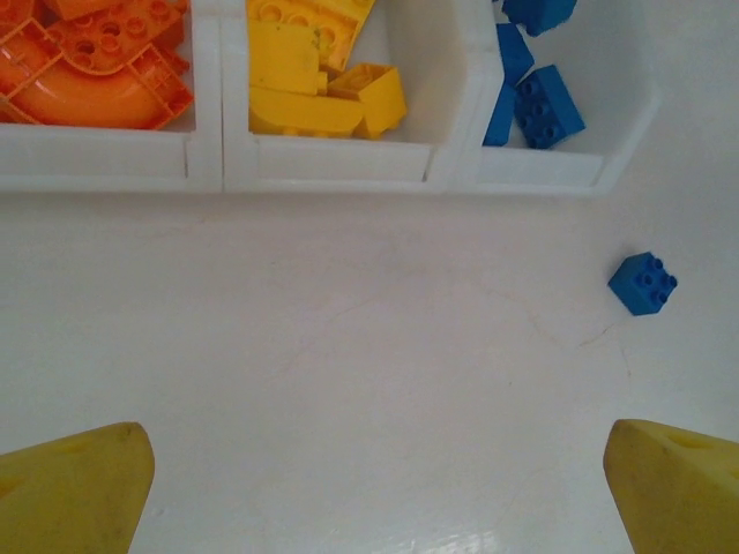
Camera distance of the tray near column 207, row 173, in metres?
The camera is 0.209 metres from the tray near column 207, row 173.

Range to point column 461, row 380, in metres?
I'd say 0.270 metres.

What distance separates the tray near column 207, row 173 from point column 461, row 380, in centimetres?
About 18.0 centimetres, straight-line.

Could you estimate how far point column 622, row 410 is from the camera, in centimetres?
30.4 centimetres from the camera.

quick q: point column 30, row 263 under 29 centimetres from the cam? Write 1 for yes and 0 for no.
1

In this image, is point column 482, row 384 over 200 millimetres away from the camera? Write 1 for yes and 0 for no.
1

